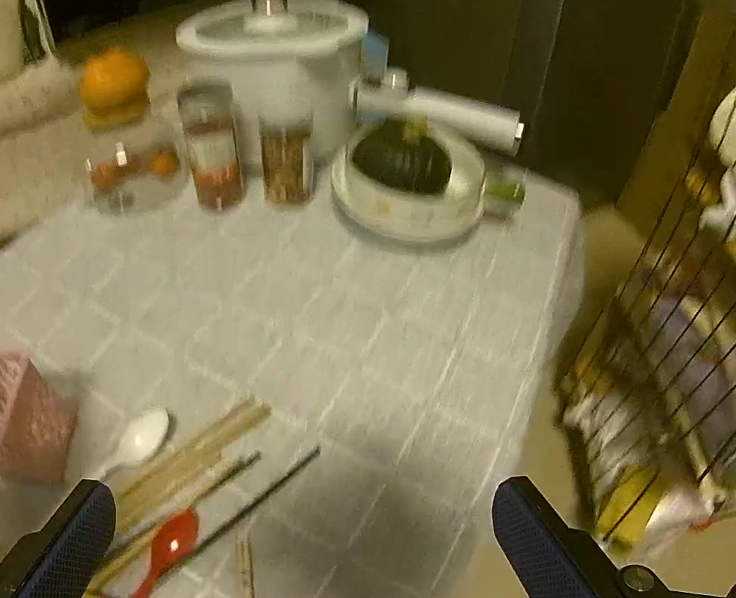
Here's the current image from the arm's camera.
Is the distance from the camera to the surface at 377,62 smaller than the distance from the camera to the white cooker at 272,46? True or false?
false
